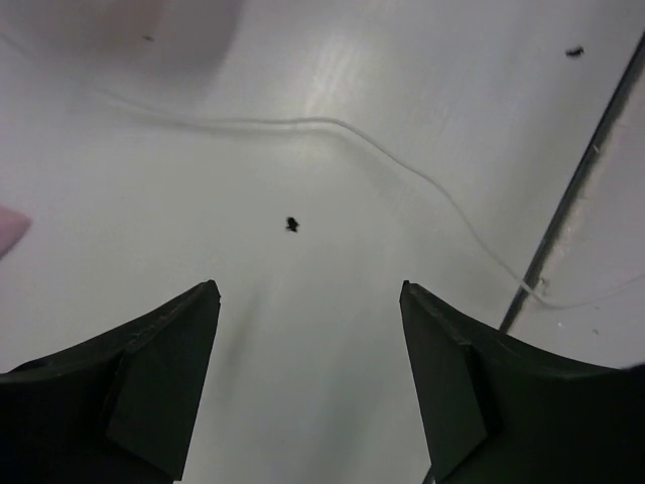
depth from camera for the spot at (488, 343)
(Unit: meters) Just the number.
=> 0.086
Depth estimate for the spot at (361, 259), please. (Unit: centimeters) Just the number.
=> 28.1
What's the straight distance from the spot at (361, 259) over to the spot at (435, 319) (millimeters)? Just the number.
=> 179
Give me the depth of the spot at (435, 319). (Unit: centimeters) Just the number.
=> 10.3
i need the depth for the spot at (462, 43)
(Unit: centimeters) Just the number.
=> 26.9
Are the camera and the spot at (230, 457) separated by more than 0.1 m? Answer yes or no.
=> Yes
